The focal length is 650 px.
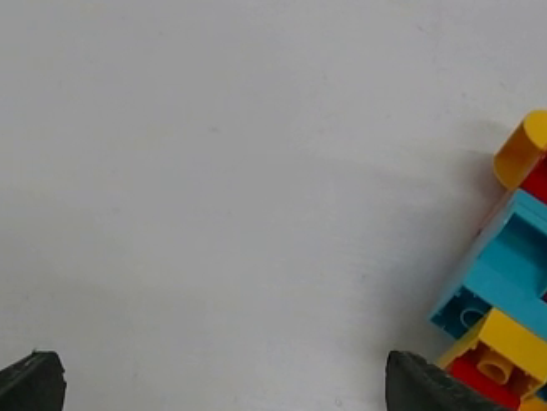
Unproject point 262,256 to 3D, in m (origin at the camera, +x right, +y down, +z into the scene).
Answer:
(-0.006, 0.026, 0.332)

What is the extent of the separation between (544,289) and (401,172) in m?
0.12

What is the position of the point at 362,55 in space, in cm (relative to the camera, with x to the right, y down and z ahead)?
(5.5, -9.1, 42.4)

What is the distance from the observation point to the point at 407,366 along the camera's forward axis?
12.9 cm

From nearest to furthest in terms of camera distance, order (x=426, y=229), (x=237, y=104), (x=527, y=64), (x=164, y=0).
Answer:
(x=426, y=229)
(x=237, y=104)
(x=164, y=0)
(x=527, y=64)

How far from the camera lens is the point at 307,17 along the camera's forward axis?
433mm

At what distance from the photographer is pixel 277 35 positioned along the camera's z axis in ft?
1.38

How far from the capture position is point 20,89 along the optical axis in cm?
36.2

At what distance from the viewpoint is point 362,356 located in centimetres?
31.1

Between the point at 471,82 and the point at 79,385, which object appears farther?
the point at 471,82

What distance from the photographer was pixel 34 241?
0.31m

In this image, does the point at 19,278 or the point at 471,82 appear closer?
the point at 19,278

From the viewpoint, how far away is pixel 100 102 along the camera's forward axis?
366 mm

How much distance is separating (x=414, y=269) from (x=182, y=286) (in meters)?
0.12

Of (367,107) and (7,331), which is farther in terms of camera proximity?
(367,107)

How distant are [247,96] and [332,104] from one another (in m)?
0.05

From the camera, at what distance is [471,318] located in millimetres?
282

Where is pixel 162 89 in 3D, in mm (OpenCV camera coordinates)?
(-63, -65, 379)

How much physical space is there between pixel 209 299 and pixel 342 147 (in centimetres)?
12.4

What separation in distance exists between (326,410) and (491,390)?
75mm

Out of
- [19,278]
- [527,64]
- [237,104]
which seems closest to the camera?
[19,278]

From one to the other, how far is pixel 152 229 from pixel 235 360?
0.08 meters

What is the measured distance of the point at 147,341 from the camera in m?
0.29
